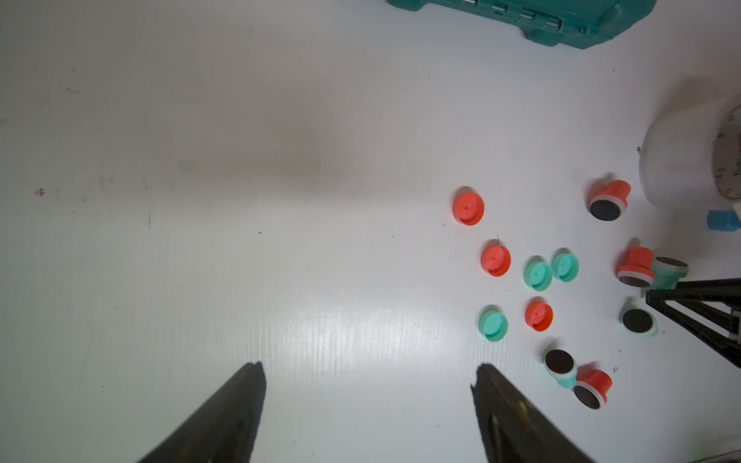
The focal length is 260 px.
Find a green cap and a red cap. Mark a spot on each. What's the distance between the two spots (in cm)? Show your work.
Green cap: at (564, 266), depth ≈ 25.8 cm
Red cap: at (469, 203), depth ≈ 22.5 cm
Difference across the image ≈ 12.1 cm
Depth difference = 25.8 − 22.5 = 3.3 cm
Distance = √(difference across the image² + depth difference²) = √(12.1² + 3.3²) = 12.5 cm
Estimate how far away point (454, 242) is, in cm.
22.8
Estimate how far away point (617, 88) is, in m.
0.252
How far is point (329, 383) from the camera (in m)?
0.215
